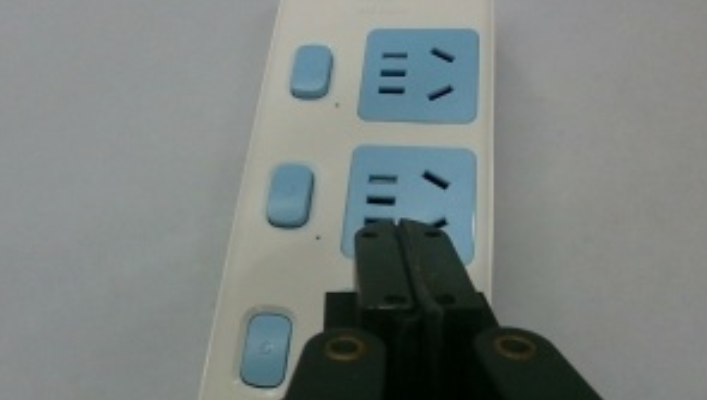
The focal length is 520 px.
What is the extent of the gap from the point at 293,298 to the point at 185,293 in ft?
0.17

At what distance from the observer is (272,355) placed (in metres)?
0.13

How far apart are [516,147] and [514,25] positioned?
53mm

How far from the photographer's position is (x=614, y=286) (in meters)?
0.15

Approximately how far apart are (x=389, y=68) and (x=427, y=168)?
0.04 metres

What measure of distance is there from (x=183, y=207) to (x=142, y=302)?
0.04 metres

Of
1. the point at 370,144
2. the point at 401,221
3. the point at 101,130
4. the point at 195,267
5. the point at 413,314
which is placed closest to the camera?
the point at 413,314

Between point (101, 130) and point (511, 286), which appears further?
point (101, 130)

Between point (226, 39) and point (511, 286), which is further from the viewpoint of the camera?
point (226, 39)

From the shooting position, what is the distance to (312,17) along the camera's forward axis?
17.1cm

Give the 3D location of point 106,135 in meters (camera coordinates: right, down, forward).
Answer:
(-0.094, -0.025, 0.198)

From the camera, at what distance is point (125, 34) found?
0.717 feet

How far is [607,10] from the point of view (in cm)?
19.6

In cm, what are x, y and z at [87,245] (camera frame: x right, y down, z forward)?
(-9.3, 1.6, 17.9)

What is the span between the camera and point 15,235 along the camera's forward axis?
7.24 inches

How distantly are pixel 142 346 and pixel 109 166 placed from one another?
70mm

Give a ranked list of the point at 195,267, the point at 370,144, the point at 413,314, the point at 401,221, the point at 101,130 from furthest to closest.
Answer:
the point at 101,130
the point at 195,267
the point at 370,144
the point at 401,221
the point at 413,314

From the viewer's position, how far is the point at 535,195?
168mm

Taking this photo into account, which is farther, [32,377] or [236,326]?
[32,377]

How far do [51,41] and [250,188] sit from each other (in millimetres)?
139

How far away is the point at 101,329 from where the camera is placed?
0.17 meters

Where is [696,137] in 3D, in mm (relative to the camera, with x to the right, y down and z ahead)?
(112, -20, 171)

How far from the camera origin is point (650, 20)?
19.2cm
